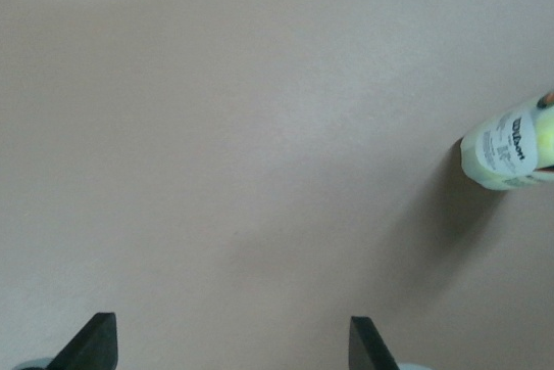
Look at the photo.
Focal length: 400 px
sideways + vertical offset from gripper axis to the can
right: 0.228 metres and up: 0.085 metres
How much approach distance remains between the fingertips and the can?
0.170 metres
